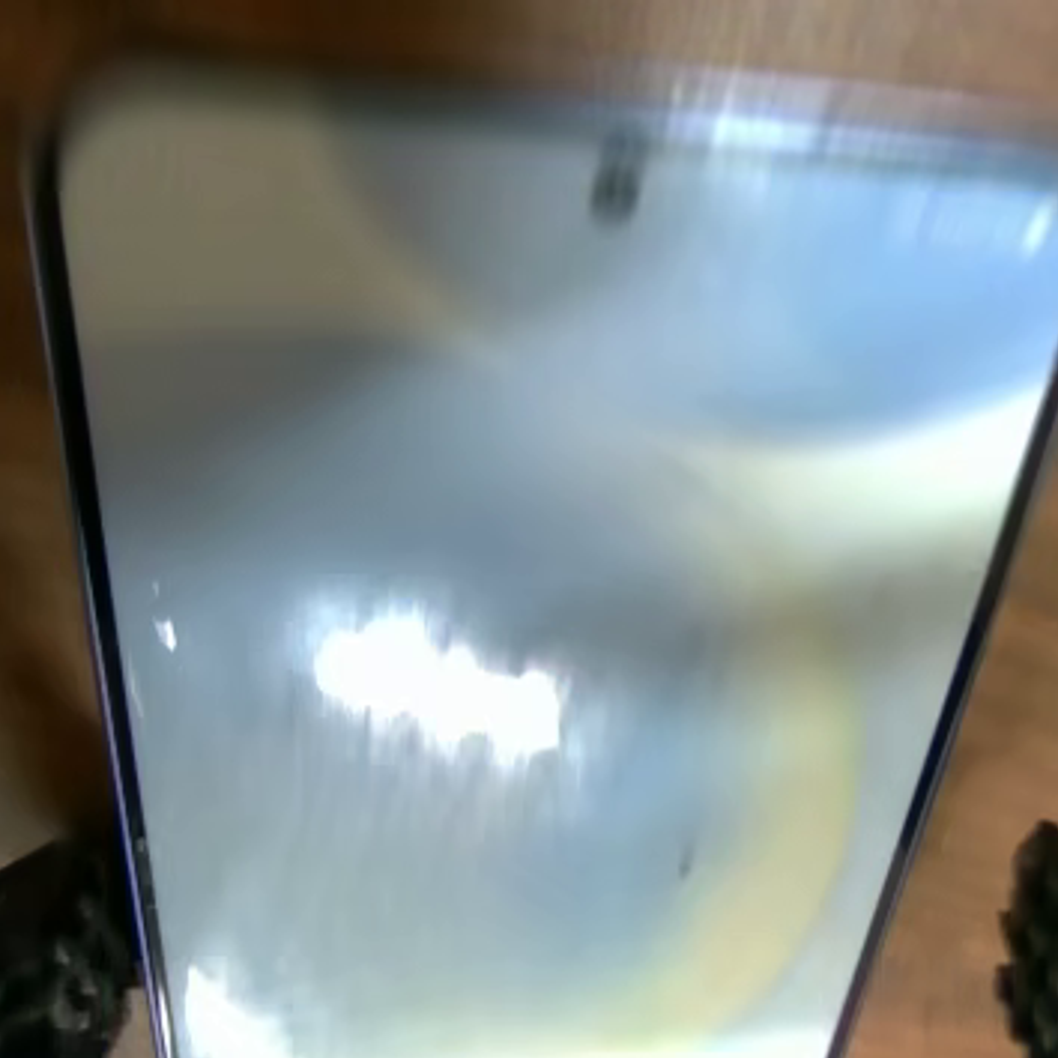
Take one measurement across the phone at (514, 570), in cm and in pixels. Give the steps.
True size: about 8.2 cm
Endpoints: (85, 570), (1002, 570)
Apparent size = 1002 - 85 = 917 px
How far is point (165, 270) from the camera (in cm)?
6.9
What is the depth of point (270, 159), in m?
0.066
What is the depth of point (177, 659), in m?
0.083
